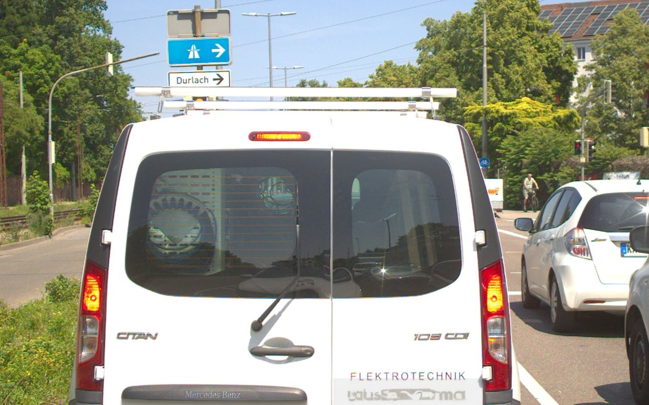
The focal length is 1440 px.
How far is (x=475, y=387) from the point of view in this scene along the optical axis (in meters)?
5.28

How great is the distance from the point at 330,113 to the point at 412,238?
30.1 inches

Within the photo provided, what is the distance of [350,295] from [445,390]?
50 cm

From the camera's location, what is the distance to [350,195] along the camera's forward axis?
17.3 ft

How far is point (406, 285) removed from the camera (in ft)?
18.2

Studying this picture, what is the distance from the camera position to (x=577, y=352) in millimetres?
12770

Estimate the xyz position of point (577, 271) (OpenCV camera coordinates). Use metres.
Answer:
(2.43, 0.66, 13.71)

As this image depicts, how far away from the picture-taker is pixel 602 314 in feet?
45.4

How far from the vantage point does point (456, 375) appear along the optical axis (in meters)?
5.29

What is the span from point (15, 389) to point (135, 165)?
3350 mm

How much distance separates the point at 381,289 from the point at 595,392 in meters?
5.39

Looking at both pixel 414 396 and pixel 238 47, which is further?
pixel 238 47

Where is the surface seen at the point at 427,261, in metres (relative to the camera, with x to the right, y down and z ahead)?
(0.43, 0.25, 6.00)

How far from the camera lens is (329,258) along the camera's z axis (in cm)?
526

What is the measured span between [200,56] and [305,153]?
71.1ft

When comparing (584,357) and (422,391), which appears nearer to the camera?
(422,391)

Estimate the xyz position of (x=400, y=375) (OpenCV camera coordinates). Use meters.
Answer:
(0.28, 0.63, 5.24)

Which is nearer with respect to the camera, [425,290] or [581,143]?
[425,290]

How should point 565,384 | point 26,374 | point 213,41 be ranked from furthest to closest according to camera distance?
point 213,41
point 565,384
point 26,374

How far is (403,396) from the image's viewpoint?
5279mm

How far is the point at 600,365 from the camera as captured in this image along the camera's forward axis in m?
11.8

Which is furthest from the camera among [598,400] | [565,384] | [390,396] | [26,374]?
[565,384]

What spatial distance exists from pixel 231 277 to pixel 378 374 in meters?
0.75
